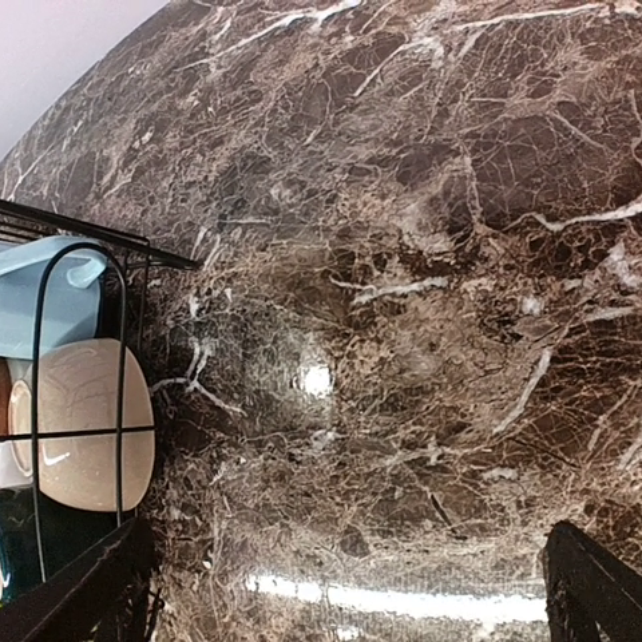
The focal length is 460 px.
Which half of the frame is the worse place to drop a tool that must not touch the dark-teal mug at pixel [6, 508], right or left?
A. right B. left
B.
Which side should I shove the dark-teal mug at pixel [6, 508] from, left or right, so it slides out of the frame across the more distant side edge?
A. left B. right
A.
